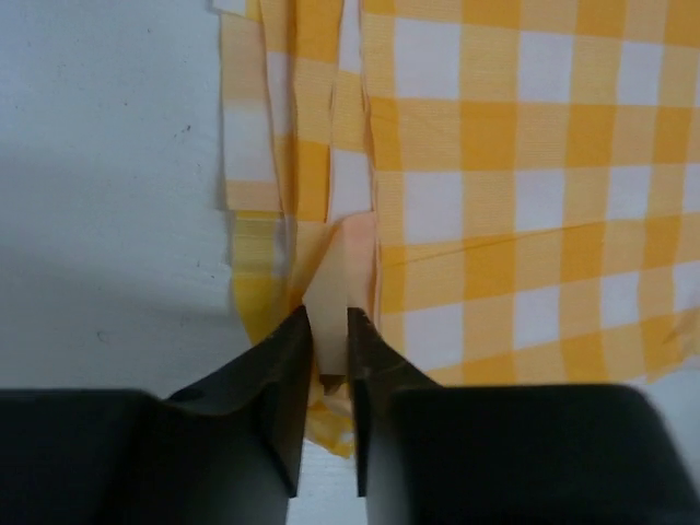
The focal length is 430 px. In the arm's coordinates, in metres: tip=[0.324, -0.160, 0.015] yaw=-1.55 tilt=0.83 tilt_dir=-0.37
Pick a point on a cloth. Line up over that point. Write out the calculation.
Cloth: pixel (525, 164)
Going straight down, the gripper lands at: (336, 315)
Offset right in the picture ≈ 0.079 m
Offset up in the picture ≈ 0.054 m
Picture right, in the arm's axes = (cos(yaw), sin(yaw)) = (cos(-1.55), sin(-1.55)) = (0.021, -1.000)
Picture up, in the arm's axes = (-sin(yaw), cos(yaw)) = (1.000, 0.021)
Move = offset right * picture right + offset up * picture up = 0.079 * (0.021, -1.000) + 0.054 * (1.000, 0.021) = (0.056, -0.078) m
Goal = tip + move = (0.324, -0.160) + (0.056, -0.078) = (0.380, -0.238) m
Distance to move = sqrt(0.056^2 + (-0.078)^2) = 0.096 m
Already lined up (within 0.02 m)? 0.096 >= 0.02, so no
